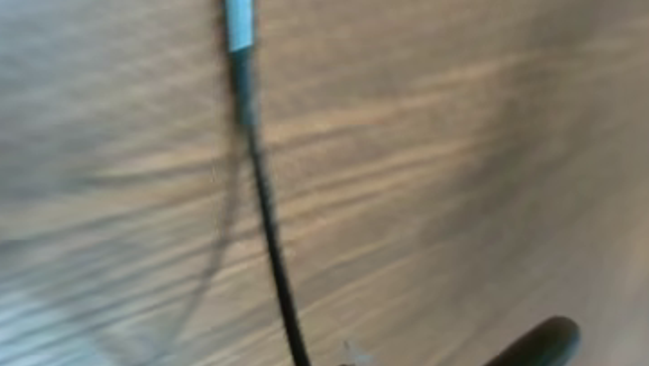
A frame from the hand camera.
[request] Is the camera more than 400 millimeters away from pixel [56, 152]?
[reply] no
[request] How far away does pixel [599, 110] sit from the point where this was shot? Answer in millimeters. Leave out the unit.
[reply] 398
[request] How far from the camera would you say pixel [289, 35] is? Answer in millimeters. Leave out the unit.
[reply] 212
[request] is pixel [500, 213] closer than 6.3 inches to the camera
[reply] no
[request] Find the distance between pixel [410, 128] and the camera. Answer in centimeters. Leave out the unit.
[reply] 27.0
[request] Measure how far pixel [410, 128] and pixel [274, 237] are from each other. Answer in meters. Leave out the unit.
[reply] 0.084
